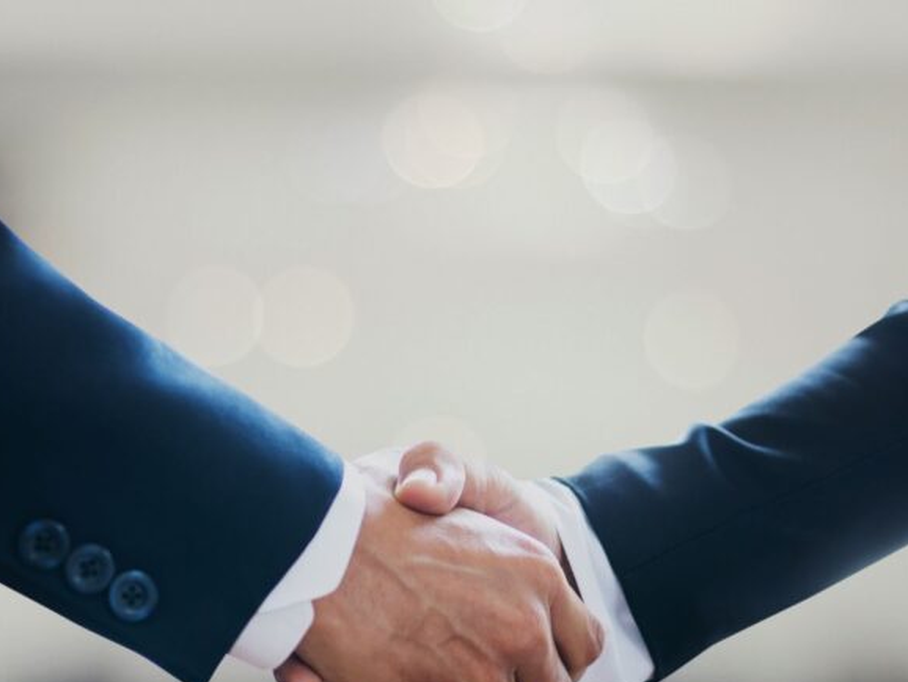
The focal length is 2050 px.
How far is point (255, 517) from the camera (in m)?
0.80
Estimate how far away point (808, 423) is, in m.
1.04
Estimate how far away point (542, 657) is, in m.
0.95
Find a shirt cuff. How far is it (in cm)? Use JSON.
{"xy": [305, 580], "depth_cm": 83.6}
